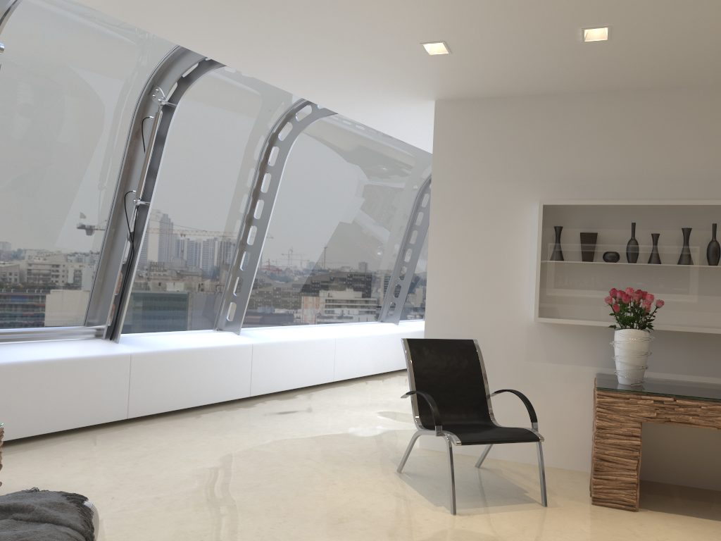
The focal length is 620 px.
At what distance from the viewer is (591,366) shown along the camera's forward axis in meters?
4.74

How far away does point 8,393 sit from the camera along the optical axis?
463cm

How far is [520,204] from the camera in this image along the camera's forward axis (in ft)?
16.3

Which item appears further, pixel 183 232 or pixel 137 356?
pixel 183 232

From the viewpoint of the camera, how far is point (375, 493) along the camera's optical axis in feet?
13.2

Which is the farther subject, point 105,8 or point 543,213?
point 543,213

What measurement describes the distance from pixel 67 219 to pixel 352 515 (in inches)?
135

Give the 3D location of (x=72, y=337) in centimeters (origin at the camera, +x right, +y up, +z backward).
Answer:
(-249, -58, -539)

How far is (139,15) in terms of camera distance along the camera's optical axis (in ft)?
12.4

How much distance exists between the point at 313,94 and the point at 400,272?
496 cm

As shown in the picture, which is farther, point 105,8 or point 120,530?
point 105,8

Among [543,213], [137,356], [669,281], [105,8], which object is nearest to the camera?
[105,8]

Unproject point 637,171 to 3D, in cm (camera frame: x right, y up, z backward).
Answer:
(207, 74, -467)

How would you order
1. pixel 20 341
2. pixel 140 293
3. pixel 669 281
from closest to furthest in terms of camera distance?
pixel 669 281 < pixel 20 341 < pixel 140 293

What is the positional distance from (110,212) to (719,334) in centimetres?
496

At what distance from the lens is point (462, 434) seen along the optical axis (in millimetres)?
3839

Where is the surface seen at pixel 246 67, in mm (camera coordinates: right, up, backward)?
(-851, 1505, -4642)

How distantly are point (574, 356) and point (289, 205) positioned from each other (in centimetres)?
385

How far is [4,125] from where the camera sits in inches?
180

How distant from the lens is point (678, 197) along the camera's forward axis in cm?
457

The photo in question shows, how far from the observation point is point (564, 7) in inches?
134

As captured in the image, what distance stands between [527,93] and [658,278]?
5.67 ft

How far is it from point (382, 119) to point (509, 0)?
2629 millimetres
